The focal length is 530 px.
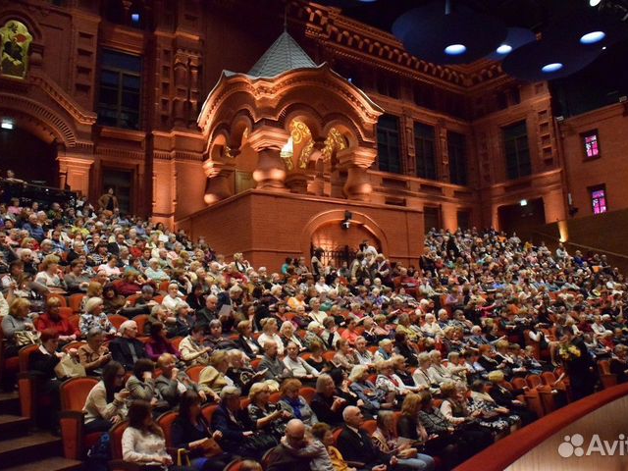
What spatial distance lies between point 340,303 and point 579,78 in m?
17.1

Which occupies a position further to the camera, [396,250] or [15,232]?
[396,250]

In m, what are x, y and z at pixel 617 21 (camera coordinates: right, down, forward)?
(3.87, -2.73, 6.77)

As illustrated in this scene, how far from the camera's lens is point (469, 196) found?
77.9 feet

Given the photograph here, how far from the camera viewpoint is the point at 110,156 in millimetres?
15196

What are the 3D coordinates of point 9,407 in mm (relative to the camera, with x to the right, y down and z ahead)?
(-2774, 1568, 4787)

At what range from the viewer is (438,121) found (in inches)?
915

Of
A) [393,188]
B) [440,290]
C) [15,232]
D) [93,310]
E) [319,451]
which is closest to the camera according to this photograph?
[319,451]

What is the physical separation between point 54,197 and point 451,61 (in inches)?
371

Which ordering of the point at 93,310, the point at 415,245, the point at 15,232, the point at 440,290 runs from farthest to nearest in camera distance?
the point at 415,245
the point at 440,290
the point at 15,232
the point at 93,310

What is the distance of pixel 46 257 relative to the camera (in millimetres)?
7624

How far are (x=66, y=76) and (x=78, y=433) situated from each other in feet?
42.8

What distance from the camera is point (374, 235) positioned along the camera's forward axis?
14508 millimetres

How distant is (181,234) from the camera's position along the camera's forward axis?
13.2 m

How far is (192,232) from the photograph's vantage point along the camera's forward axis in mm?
15000

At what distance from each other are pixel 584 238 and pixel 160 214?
50.7 feet

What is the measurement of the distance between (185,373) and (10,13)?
1303 cm

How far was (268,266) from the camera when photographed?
482 inches

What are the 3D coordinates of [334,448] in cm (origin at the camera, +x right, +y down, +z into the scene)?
(17, 185, 458)

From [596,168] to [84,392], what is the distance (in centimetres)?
2127

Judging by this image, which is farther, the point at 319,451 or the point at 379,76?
the point at 379,76

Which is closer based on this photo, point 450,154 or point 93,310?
point 93,310

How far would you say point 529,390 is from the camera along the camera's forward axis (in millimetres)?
7701
